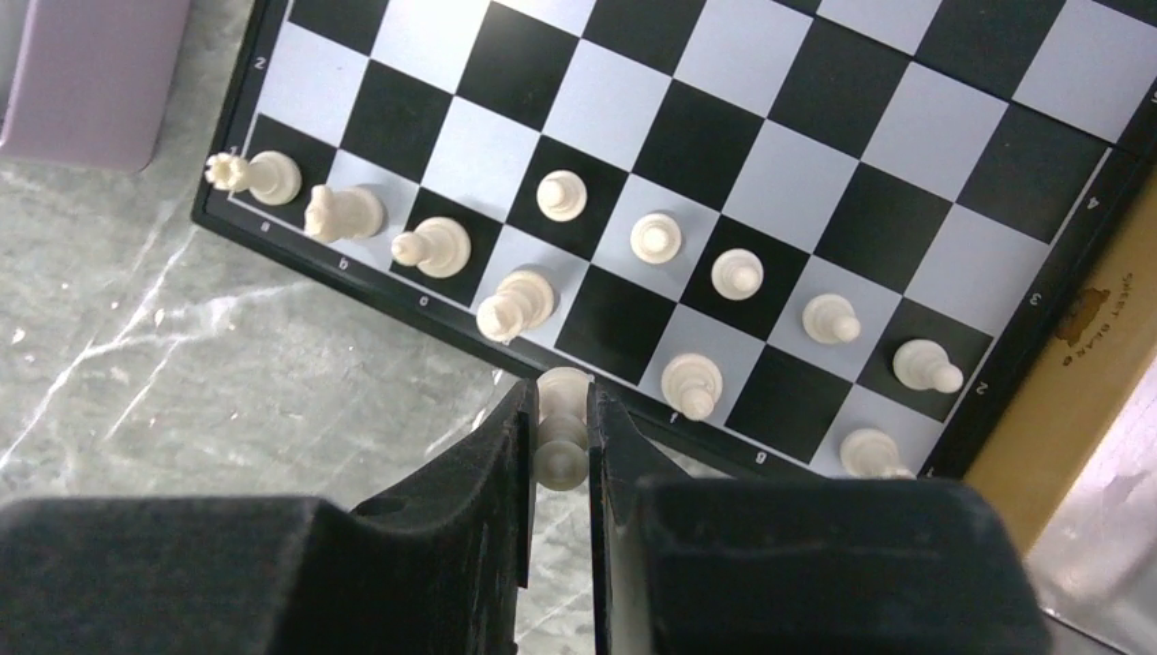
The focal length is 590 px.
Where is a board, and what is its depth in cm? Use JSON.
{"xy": [898, 143], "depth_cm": 18.0}
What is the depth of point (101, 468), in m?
0.253
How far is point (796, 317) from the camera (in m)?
0.192
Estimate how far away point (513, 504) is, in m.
0.098
